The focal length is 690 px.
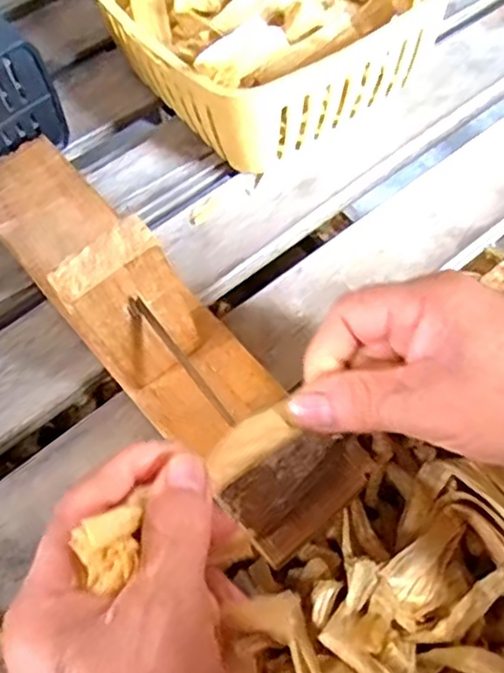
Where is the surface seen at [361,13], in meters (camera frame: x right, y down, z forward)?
(0.068, -0.201, 0.419)

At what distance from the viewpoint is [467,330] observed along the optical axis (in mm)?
250

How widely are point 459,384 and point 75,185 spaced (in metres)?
0.254

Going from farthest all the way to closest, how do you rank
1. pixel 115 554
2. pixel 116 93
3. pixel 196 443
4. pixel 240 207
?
pixel 116 93, pixel 240 207, pixel 196 443, pixel 115 554

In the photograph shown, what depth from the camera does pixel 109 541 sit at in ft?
0.726

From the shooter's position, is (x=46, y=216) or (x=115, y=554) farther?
(x=46, y=216)

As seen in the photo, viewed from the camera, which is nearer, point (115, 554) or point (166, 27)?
point (115, 554)

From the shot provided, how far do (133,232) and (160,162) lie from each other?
181mm

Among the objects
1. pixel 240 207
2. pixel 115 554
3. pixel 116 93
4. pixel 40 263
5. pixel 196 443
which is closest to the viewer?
pixel 115 554

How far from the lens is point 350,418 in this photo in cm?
26.5

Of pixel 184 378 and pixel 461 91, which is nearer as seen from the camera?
pixel 184 378

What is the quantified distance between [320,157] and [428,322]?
0.200 m

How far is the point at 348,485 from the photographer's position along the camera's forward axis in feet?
1.062

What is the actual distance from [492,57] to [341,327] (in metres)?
0.290

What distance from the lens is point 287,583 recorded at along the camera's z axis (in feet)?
1.477

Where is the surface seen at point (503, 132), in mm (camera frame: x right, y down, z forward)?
(167, -135, 447)

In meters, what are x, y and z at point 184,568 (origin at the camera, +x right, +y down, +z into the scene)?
(-0.021, 0.073, 0.221)

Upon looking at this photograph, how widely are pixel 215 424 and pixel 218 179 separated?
0.579 ft

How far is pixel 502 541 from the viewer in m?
0.471

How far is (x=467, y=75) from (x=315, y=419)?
0.989ft

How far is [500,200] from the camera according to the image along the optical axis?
0.410m

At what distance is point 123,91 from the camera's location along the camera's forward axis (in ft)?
1.527

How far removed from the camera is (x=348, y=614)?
40.7 cm
